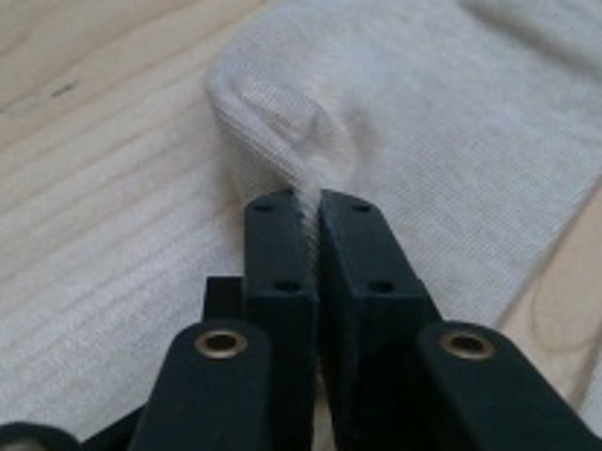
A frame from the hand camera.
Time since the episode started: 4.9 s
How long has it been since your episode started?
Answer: 4.9 seconds
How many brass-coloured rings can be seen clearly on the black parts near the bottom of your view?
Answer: Two
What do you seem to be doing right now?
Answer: I seem to be gripping a piece of pale fabric to pick it up or fold it.
Where along the depth axis is the spot at 109,33, counting from the camera?
Answer: about 14.9 cm
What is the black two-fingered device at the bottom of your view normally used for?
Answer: It is normally used for grasping and holding objects.
Give the depth of the spot at 318,91 relative to the camera.
Answer: about 12.9 cm
Depth to the spot at 399,187, please.
Answer: about 11.4 cm
